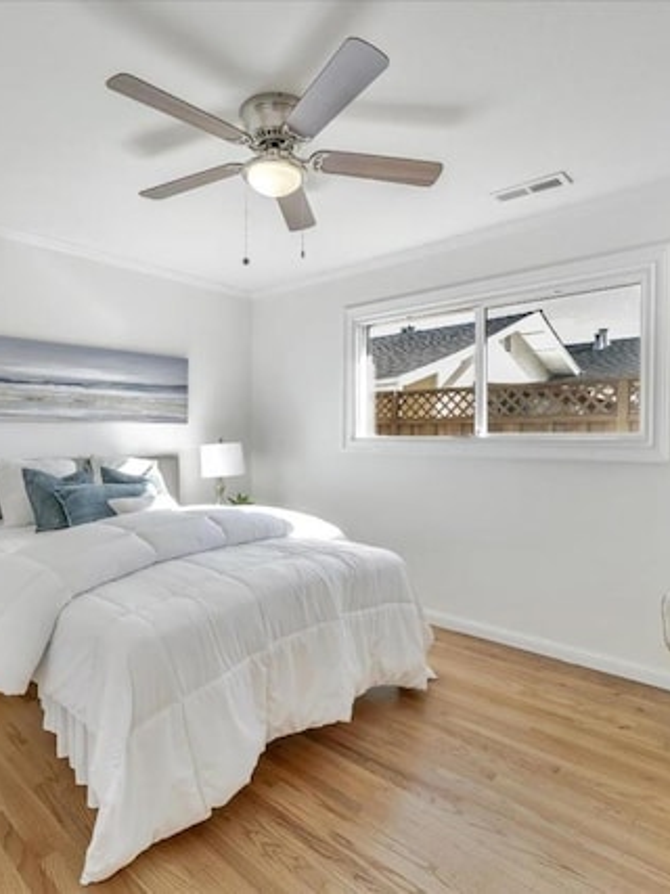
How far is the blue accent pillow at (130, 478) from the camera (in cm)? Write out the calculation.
Edge pixels: (99, 469), (161, 480)
Physical size: about 40.3 cm
Size in the image = sqrt((161 - 99)^2 + (480 - 469)^2) = 63 px
Focal length: about 550 px
Distance from the camera = focal length * physical size / size in the image = 550 * 40.3 / 63 = 351.8 cm
